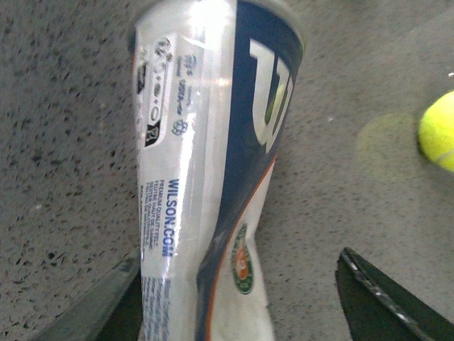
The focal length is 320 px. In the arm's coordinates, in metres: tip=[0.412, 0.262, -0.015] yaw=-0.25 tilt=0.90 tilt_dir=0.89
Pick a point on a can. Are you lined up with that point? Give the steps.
Can: pixel (218, 50)
Going straight down, the gripper lands at: (158, 260)
Gap right in the picture ≈ -0.021 m, ignoring height (the point only appears right of the landing spot because of the viewpoint)
Gap up in the picture ≈ 0.051 m
Picture right, in the arm's axes = (cos(yaw), sin(yaw)) = (cos(-0.25), sin(-0.25)) = (0.969, -0.247)
Picture up, in the arm's axes = (-sin(yaw), cos(yaw)) = (0.247, 0.969)
Move = gap right × picture right + gap up × picture up = -0.021 × (0.969, -0.247) + 0.051 × (0.247, 0.969) = (-0.008, 0.055) m
Target = tip + move = (0.412, 0.262) + (-0.008, 0.055) = (0.404, 0.317) m
Length of the move = √((-0.008)² + 0.055²) = 0.056 m
Lined up (within 0.02 m)? 0.056 ≥ 0.02, so no
